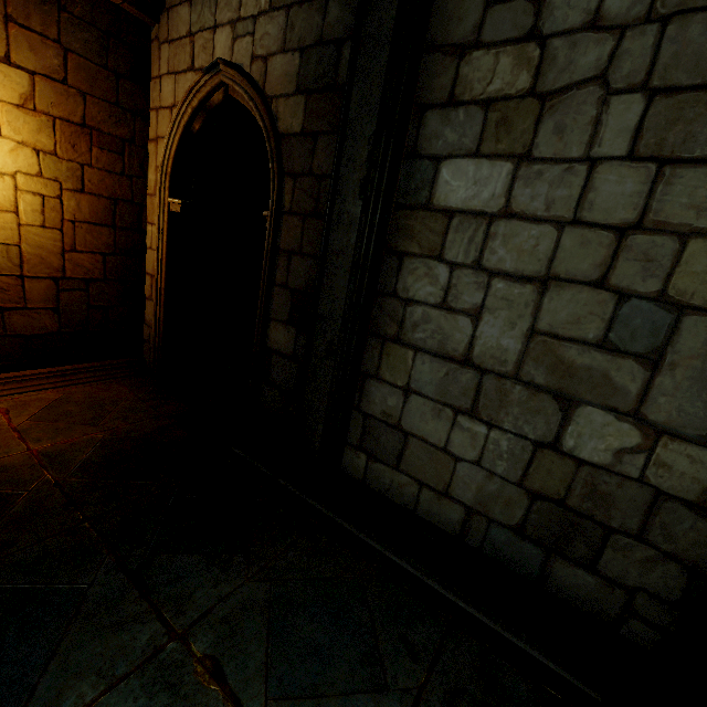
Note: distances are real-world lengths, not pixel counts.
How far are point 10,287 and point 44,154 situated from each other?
155 cm

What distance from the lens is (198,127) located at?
430 centimetres

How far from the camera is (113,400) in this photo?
14.7 feet

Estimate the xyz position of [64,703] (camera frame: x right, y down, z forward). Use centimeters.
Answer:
(-139, 168, 170)

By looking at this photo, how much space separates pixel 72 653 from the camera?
6.22ft

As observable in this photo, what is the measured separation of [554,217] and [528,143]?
20.5 inches

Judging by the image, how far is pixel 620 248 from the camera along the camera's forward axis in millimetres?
2121

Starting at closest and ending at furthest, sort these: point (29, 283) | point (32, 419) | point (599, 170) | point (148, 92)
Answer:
point (599, 170) → point (32, 419) → point (29, 283) → point (148, 92)

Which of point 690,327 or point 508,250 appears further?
point 508,250

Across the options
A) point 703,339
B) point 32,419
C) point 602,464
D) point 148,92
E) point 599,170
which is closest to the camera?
point 703,339

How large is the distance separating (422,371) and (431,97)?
208 centimetres

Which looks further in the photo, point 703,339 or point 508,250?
point 508,250

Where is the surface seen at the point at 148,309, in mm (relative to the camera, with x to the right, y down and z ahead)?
(-3052, -650, 5266)

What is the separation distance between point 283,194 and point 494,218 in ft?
6.80

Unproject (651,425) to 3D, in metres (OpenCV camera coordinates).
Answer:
(1.80, 0.44, 2.14)

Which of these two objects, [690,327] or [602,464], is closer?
[690,327]

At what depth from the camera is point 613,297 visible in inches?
85.0

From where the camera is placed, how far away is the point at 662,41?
75.4 inches

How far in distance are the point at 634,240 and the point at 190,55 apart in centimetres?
487

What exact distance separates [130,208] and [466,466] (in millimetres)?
5238

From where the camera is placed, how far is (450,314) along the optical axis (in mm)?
2764

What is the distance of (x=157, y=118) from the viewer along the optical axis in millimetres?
4570

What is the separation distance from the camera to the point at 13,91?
11.9ft
